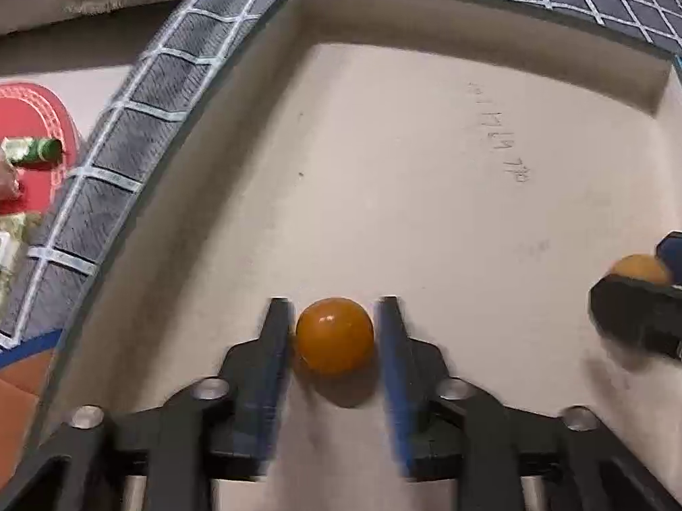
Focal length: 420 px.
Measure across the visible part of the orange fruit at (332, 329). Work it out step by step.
True span ≈ 2.2 cm
Endpoints: (326, 298), (341, 374)
Span in pixels = √((341 - 326)² + (374 - 298)²) = 77 px
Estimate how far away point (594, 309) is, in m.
0.103
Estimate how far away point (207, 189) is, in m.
0.147
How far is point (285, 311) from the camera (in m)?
0.113
